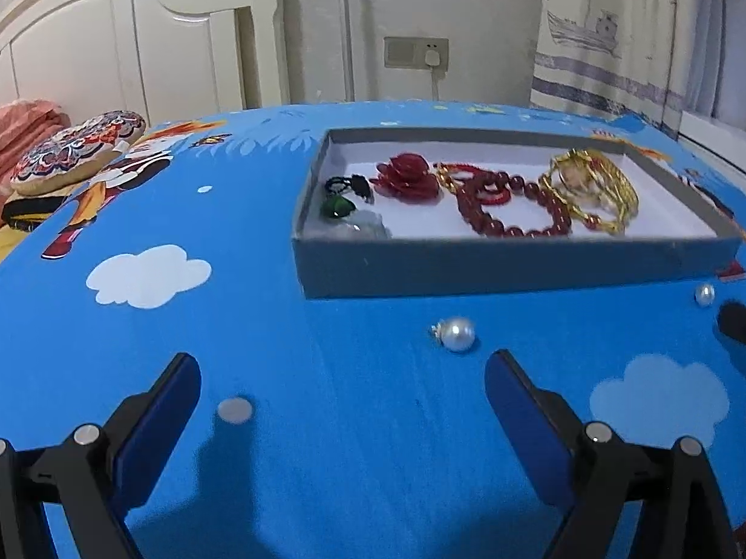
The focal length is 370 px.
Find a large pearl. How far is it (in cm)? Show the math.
Location: (458, 333)
Edge pixels: (435, 340), (475, 331)
Apparent size = sqrt((475 - 435)^2 + (340 - 331)^2) = 41 px
Physical size ≈ 1.6 cm
Depth = focal length * physical size / apparent size = 370 * 1.6 / 41 = 14.4 cm
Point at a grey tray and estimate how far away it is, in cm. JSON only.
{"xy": [514, 274], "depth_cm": 15.9}
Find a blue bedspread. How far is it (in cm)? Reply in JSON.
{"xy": [344, 462], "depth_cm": 10.6}
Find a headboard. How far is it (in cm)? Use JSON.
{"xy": [121, 38], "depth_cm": 83.3}
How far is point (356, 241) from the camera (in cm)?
15.3
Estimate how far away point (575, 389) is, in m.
0.118
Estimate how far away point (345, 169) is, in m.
0.295
